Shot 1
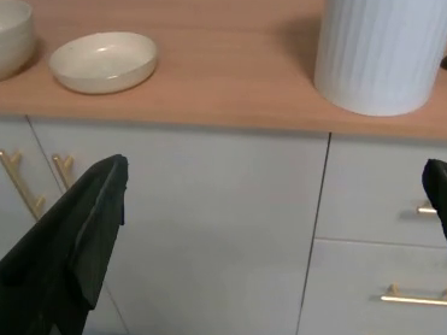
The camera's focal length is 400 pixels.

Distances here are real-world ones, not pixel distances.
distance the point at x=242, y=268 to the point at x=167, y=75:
32.6 cm
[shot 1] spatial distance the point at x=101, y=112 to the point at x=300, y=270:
38.0 cm
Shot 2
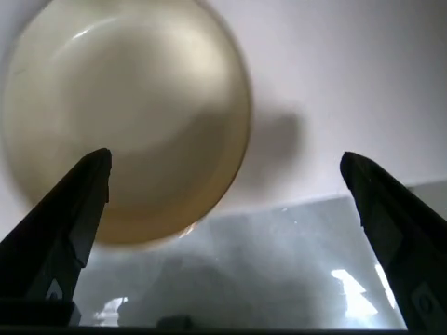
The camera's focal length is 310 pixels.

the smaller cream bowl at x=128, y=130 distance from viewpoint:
18.7 cm
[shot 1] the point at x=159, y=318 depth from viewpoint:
80.5 cm
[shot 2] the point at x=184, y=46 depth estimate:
18.1 cm
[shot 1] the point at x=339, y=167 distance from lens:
46.3 cm
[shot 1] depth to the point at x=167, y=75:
48.3 cm
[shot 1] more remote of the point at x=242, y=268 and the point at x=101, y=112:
the point at x=242, y=268
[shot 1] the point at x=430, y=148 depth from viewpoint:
42.7 cm
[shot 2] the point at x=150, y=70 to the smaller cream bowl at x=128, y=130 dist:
3.9 cm
